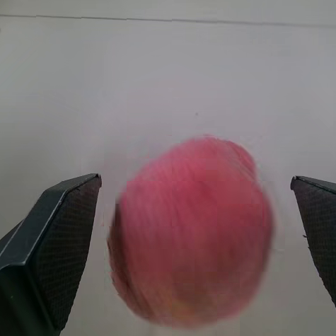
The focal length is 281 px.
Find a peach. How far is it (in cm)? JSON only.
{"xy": [194, 230], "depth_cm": 7.6}
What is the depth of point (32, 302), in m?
0.060
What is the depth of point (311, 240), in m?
0.086
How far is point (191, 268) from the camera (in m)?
0.077
